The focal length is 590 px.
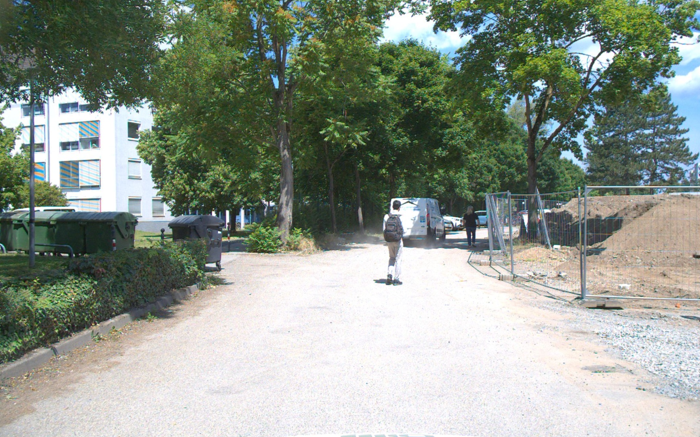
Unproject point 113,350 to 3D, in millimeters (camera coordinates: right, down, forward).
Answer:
(-2616, 1400, 6588)

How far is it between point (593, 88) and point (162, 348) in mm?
17849

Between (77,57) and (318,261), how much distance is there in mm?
12745

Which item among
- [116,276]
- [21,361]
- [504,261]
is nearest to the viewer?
[21,361]

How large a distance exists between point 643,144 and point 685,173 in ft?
20.0

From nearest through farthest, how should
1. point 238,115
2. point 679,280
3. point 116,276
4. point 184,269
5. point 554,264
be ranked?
point 116,276 < point 184,269 < point 679,280 < point 554,264 < point 238,115

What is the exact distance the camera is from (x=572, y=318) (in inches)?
359

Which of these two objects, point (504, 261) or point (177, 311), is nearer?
point (177, 311)

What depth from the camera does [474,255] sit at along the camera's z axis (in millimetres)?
19930

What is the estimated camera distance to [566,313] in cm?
935

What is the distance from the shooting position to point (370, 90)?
2347cm

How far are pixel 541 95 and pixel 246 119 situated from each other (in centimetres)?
1284

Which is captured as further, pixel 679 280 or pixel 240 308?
pixel 679 280

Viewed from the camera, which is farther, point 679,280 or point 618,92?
point 618,92

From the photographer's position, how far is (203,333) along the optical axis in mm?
7619

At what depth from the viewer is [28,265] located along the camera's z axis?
1497cm

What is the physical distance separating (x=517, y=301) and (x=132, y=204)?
148 feet

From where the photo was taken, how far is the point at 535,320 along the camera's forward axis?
8657 mm

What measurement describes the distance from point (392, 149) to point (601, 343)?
28345 millimetres

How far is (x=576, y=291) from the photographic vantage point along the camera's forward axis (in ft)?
38.2

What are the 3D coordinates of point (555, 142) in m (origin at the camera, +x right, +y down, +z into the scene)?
(8.85, -3.14, 25.32)

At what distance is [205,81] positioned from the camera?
37.5ft

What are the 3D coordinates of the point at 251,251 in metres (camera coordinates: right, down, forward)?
(-3.51, 1.14, 21.14)
